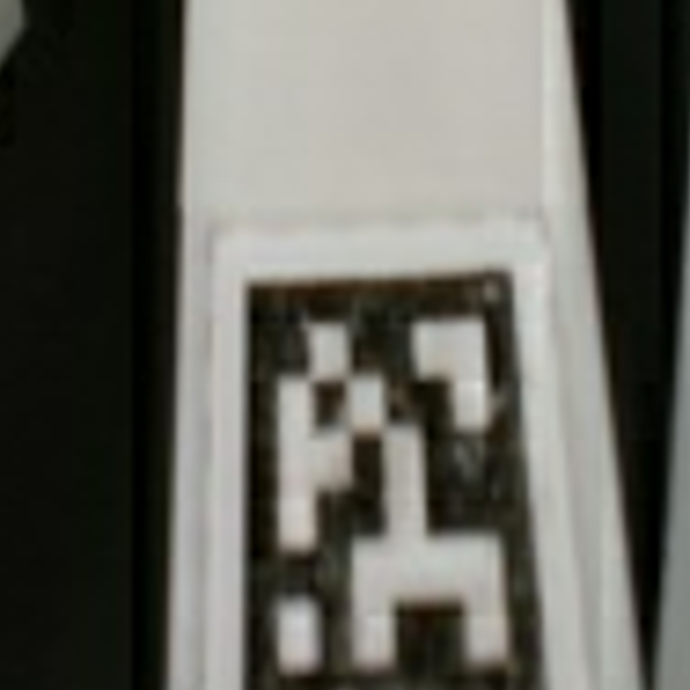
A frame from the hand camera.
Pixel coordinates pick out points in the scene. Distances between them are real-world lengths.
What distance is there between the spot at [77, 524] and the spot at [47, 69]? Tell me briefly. 34 millimetres
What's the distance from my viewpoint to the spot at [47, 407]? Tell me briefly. Roughly 120 millimetres from the viewpoint.
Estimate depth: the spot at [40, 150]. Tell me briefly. It's 130 millimetres away.
